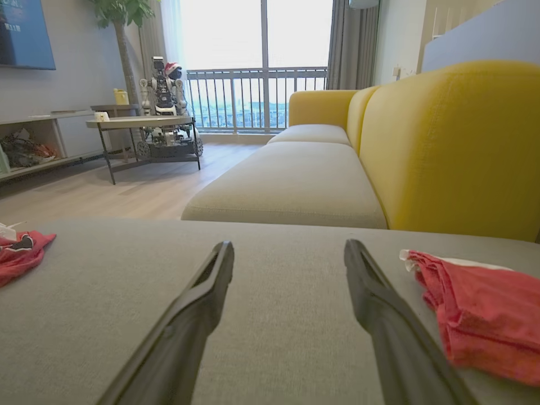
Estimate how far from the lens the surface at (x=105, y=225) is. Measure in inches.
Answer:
It's 21.9 inches away.
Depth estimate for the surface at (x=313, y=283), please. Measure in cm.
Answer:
The camera is 34.1 centimeters from the surface at (x=313, y=283).
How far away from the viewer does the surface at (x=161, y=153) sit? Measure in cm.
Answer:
297.2 centimeters or so.
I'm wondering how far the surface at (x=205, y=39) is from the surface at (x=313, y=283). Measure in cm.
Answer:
Roughly 441.4 centimeters.
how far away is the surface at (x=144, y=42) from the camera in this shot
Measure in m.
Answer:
Somewhere near 3.700 meters.
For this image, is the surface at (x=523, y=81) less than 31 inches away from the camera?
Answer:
Yes
